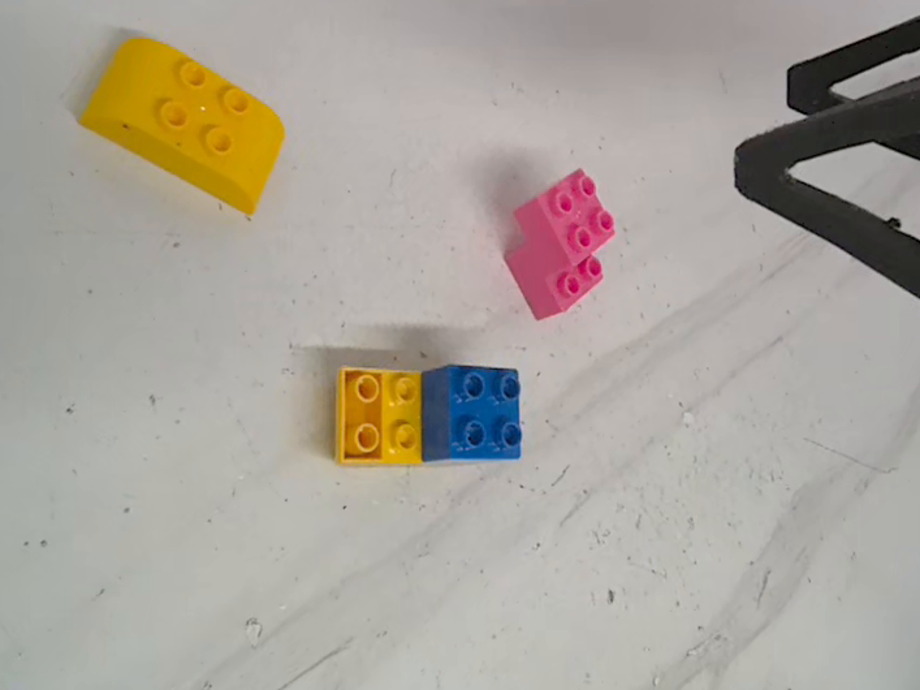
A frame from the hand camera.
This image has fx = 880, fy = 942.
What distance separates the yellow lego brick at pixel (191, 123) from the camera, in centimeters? ~29.7 cm
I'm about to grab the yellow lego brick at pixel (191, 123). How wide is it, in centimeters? ~3.5 cm
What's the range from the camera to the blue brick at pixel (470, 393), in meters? ~0.319 m
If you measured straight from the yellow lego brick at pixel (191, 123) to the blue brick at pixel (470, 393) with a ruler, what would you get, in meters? ~0.131 m
